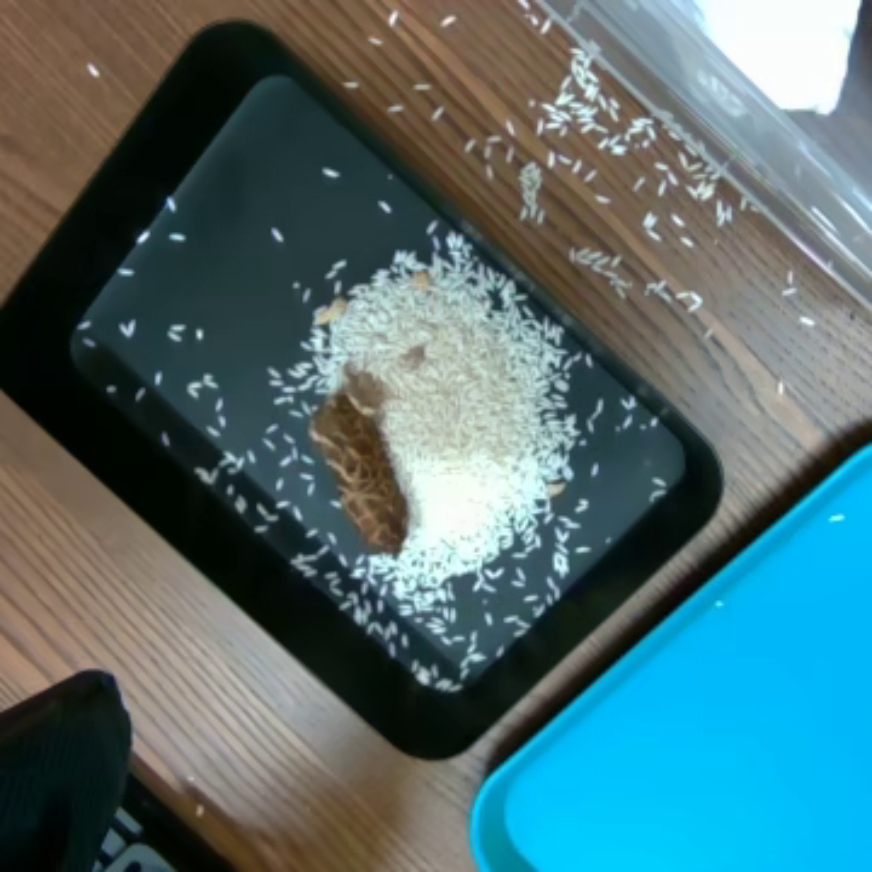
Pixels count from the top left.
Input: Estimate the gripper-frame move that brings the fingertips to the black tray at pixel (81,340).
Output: Left: 19.4 cm, down: 4.4 cm and forward: 26.8 cm.
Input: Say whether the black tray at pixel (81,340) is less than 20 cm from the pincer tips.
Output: No.
